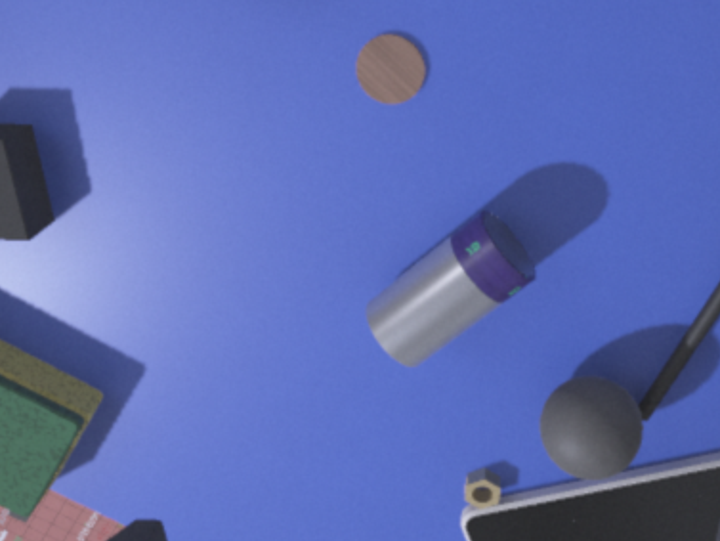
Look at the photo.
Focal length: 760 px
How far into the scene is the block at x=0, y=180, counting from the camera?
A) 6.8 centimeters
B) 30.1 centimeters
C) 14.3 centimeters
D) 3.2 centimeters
B
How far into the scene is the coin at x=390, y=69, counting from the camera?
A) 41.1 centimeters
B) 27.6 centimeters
B
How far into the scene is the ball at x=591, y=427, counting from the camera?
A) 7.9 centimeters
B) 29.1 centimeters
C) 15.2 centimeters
B
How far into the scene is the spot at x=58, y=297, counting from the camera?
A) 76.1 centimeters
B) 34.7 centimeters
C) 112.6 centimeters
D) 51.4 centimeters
B
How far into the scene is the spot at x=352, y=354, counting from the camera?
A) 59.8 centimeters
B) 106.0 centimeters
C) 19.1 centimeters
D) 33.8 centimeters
D
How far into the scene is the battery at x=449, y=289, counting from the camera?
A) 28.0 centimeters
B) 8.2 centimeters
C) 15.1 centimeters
A
